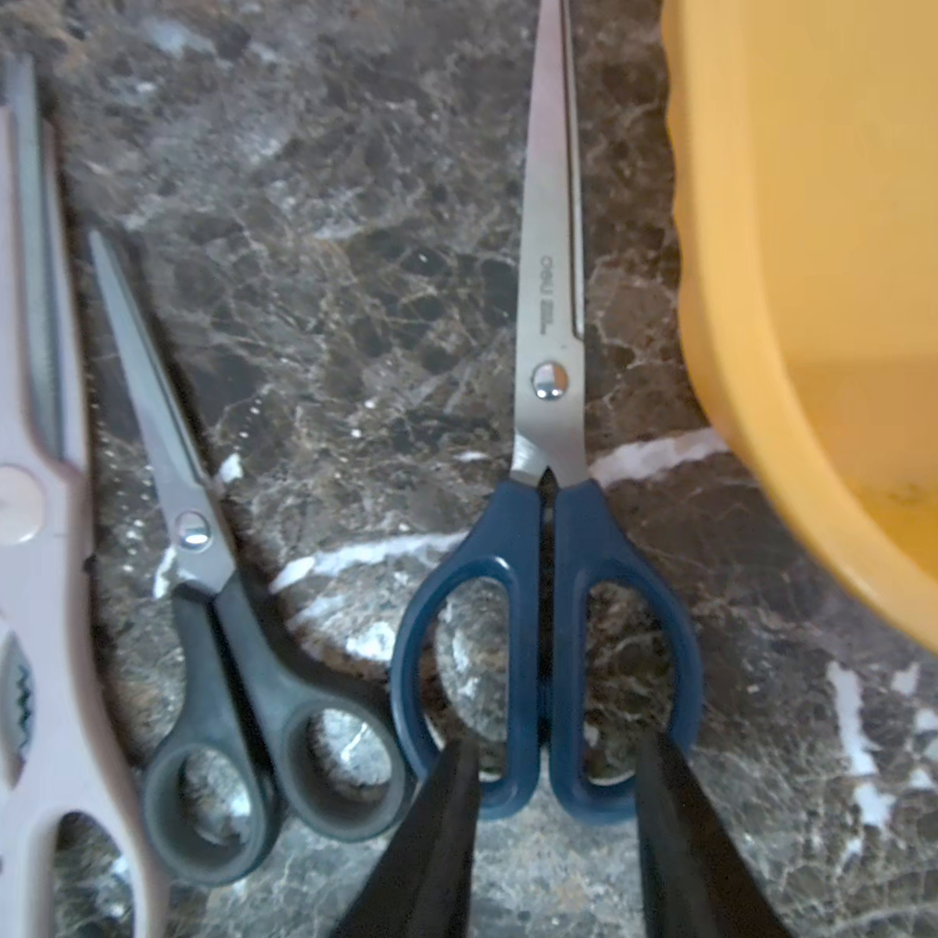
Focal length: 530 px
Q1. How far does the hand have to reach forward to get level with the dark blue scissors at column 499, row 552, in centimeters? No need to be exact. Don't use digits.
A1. Three centimetres.

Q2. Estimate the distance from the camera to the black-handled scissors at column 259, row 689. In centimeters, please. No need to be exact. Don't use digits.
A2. Twelve centimetres.

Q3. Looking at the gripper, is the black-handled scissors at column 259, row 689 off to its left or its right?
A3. Left.

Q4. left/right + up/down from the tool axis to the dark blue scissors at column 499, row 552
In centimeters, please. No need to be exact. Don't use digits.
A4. Left one centimetre; up two centimetres.

